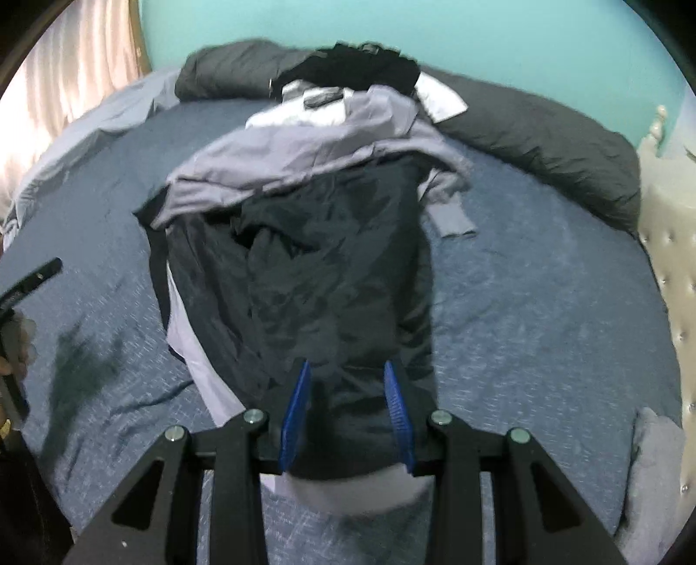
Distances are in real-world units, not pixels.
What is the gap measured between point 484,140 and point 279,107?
20.89 inches

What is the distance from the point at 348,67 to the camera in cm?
47.7

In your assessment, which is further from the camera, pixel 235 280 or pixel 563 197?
pixel 563 197

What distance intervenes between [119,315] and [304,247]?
0.297 meters

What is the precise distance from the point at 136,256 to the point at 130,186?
11.25 inches

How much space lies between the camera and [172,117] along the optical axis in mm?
679

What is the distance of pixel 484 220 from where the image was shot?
1.396 ft

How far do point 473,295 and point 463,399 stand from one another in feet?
0.469

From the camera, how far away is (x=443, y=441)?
0.212ft

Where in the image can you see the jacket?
(321, 278)

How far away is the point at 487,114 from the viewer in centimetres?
51.6

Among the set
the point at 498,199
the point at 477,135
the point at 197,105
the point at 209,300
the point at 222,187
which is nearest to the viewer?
the point at 209,300

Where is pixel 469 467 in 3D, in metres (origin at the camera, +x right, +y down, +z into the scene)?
(0.030, 0.043, 0.051)

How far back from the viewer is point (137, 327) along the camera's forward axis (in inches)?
10.68

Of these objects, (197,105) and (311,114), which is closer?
(311,114)

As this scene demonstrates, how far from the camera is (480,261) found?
0.368 m

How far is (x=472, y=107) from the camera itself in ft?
1.718

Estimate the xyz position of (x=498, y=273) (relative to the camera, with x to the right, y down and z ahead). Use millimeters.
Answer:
(230, -34, 358)
